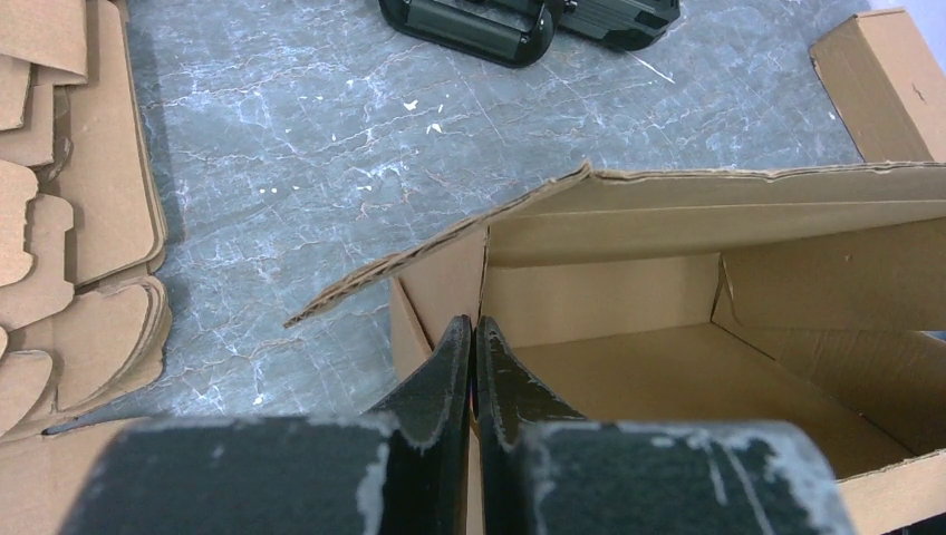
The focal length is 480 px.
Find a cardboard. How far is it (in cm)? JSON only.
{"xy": [34, 298], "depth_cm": 23.6}
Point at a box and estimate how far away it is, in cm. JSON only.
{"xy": [697, 294], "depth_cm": 37.5}
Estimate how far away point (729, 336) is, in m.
0.363
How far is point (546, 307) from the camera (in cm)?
33.7
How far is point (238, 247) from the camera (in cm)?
29.6
